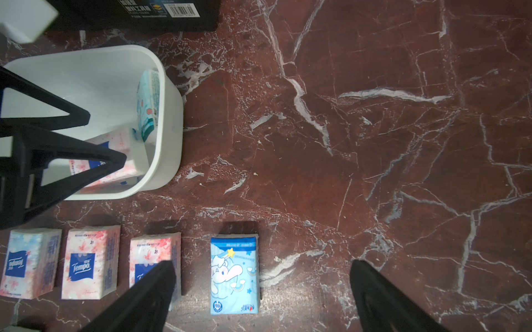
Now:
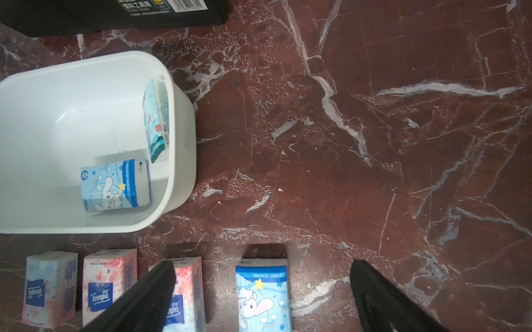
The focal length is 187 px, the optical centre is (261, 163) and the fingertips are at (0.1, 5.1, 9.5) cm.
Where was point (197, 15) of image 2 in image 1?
[191, 22]
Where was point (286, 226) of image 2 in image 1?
[259, 206]
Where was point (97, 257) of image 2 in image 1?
[82, 230]
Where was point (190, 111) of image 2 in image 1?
[179, 101]
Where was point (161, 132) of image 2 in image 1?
[151, 115]
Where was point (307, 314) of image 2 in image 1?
[273, 285]
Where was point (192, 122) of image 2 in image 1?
[181, 112]
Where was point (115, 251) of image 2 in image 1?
[99, 227]
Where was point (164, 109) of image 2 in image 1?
[156, 96]
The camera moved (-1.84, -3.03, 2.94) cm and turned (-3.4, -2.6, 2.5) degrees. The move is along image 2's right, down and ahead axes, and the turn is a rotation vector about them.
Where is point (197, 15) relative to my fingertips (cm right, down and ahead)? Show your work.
Match in image 1: (191, 22)
Lens distortion: small
Without the rotation = (191, 22) rotated by (3.4, 2.6, -2.5) degrees = (191, 10)
Disparity in x = 191 - 197 = -6 px, too small to triangulate
Estimated depth ~ 22.5 cm
Right of the camera ~ -7.6 cm
Down from the camera ~ -16.6 cm
Offset = (right, down, depth) - fingertips = (-7.6, -16.6, 22.5) - (0.1, 5.1, 9.5) = (-7.7, -21.7, 13.0) cm
Between the fingers? no
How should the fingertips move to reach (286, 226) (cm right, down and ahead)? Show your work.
Match in image 1: (259, 206)
Lens distortion: small
Without the rotation = (259, 206) rotated by (3.4, 2.6, -2.5) degrees = (269, 194)
Disparity in y = 194 - 226 = -32 px
Pixels from centre = 194 - 163 = 31 px
Depth = (focal length * move down - pixels from centre * move ahead) / disparity = (187 * (-3.03) - 31 * 2.94) / (-32) = (-566.61 - 91.14) / (-32) = -657.75 / (-32) = 20.6 cm
Right of the camera ~ 2.8 cm
Down from the camera ~ 6.5 cm
Offset = (right, down, depth) - fingertips = (2.8, 6.5, 20.6) - (0.1, 5.1, 9.5) = (2.7, 1.4, 11.1) cm
Between the fingers? no
